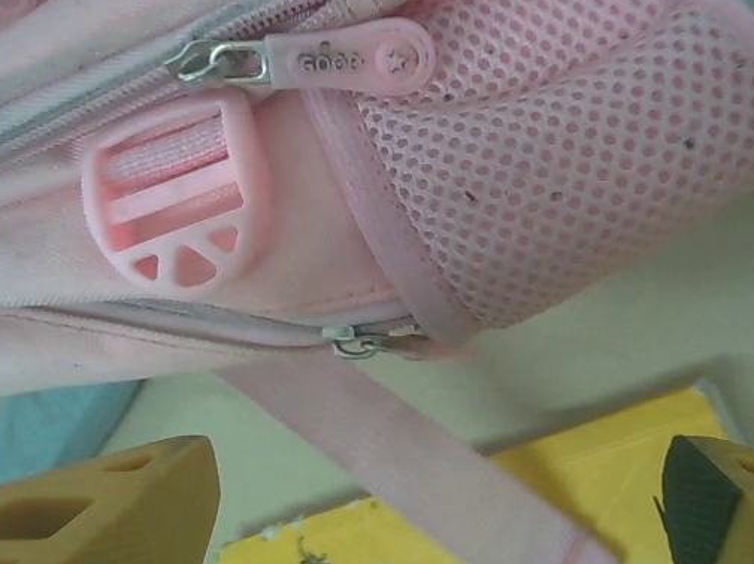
Which edge should a side-to-side scan start from, left or right, if the buckle at (172, 205) is meant to come ahead of the yellow book at (621, 457)?
Left.
To swap the places of the strap at (411, 472) and the yellow book at (621, 457), which way in the image must the yellow book at (621, 457) move, right or left?
Left.
Mirror the photo across its vertical centre line. From the buckle at (172, 205), which way is the strap at (411, 472) now, right or left?
Left.
